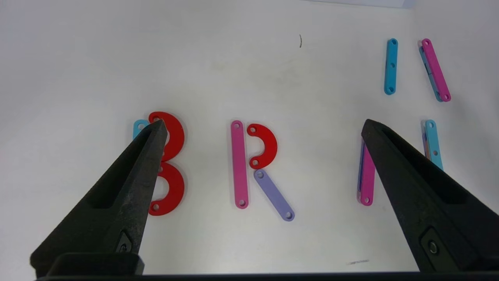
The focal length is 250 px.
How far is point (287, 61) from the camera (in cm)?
43.1
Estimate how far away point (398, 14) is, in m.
0.511
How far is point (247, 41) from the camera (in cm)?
42.5
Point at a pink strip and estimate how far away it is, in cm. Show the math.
Location: (236, 126)
Edge pixels: (237, 120), (241, 208)
Span in the image = sqrt((241 - 237)^2 + (208 - 120)^2) = 88 px
Real span: about 13.0 cm
Depth = focal length * real span / span in the image = 250 * 13.0 / 88 = 36.9 cm
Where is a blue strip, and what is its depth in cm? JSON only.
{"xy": [392, 45], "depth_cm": 48.1}
